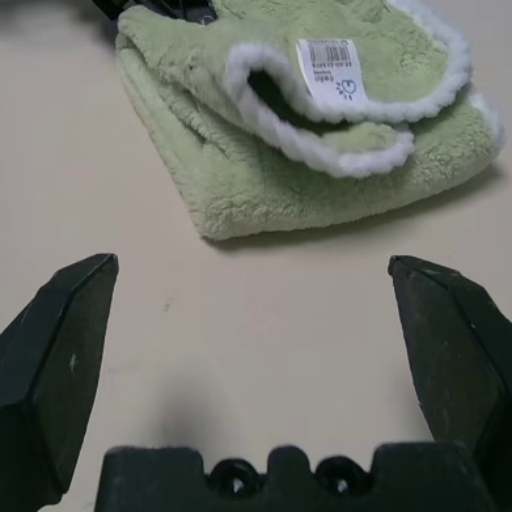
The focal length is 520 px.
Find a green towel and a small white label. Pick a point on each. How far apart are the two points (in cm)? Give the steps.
Green towel: at (266, 153), depth ~ 19.1 cm
Small white label: at (330, 66), depth ~ 20.0 cm
Difference in the image plane ~ 4.4 cm
Depth difference = 20.0 - 19.1 = 0.9 cm
Total distance = sqrt(difference in the image plane**2 + depth difference**2) = sqrt(4.4**2 + 0.9**2) = 4.5 cm
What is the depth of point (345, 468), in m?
0.062
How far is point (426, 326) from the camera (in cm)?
10.2
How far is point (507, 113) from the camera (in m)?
0.244
